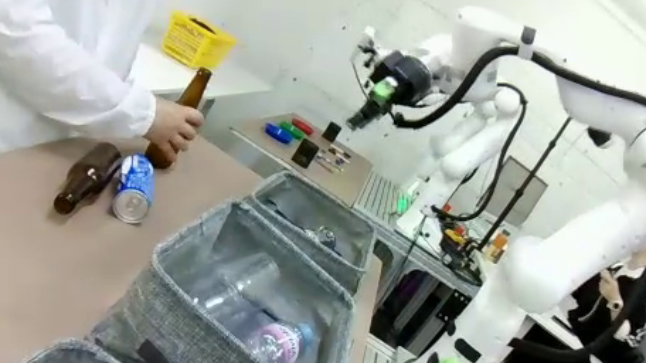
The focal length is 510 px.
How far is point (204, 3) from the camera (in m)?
2.924
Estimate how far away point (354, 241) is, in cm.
102.5
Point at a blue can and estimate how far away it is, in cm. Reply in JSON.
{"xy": [135, 187], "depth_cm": 69.2}
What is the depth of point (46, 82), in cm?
64.0
